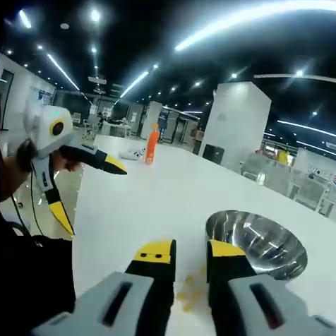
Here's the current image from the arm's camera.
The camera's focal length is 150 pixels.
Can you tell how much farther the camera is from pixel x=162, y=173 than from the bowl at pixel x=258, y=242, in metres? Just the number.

0.512

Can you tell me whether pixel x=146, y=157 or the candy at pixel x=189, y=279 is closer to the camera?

candy at pixel x=189, y=279

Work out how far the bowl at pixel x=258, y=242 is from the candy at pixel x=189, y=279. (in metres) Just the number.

0.150

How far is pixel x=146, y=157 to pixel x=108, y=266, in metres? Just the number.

0.684

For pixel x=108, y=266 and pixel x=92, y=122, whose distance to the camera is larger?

pixel x=92, y=122

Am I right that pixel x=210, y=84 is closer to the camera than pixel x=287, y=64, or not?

Nope

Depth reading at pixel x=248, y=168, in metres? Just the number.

2.267

